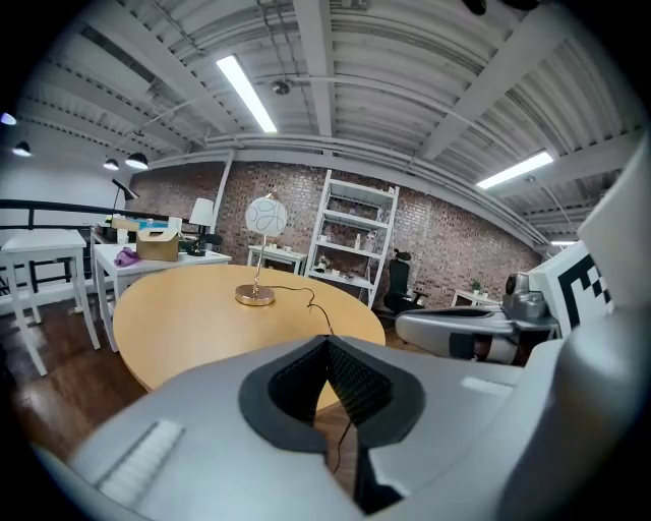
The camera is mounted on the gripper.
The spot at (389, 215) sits 98.0 in from the camera.
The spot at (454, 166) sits 81.3 in from the camera.
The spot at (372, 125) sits 74.5 in from the camera.
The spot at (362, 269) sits 101.9 in from the camera.
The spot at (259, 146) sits 101.0 in from the camera.
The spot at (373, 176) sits 96.9 in from the camera.
